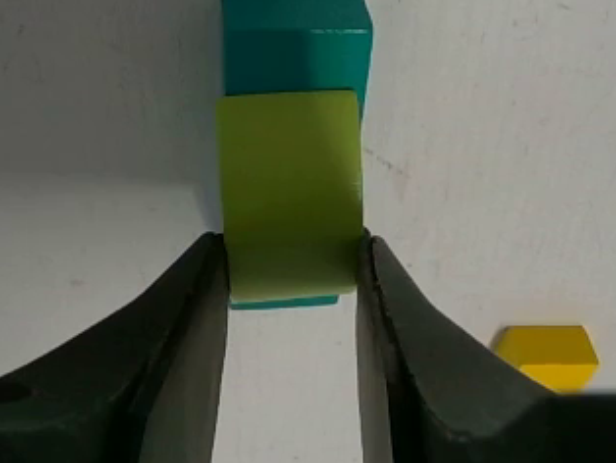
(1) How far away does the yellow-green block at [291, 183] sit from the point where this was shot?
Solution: 13.3 cm.
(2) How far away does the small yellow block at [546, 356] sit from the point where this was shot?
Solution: 21.5 cm.
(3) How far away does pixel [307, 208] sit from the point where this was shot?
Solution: 13.5 cm.
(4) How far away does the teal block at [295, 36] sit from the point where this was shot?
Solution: 12.5 cm.
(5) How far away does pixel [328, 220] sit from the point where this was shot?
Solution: 13.6 cm.
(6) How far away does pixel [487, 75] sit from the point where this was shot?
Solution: 15.1 cm.
